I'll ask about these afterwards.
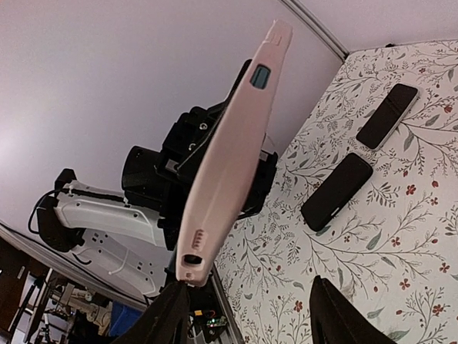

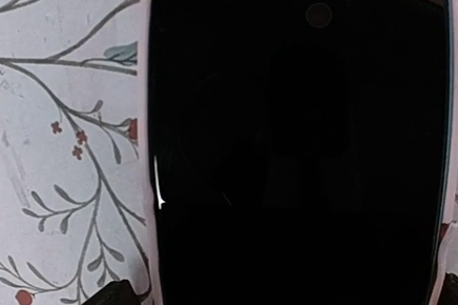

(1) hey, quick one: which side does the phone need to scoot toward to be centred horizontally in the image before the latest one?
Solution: Left.
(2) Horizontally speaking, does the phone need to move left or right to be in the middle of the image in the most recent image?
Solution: Left.
